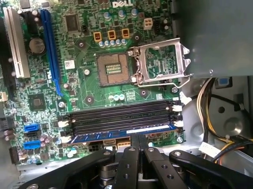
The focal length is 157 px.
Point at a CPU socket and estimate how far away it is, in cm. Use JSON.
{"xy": [113, 69], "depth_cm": 21.1}
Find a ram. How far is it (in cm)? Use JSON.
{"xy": [118, 135], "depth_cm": 19.6}
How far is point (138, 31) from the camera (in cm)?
20.7
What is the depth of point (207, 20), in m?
0.143
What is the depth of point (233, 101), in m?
0.227
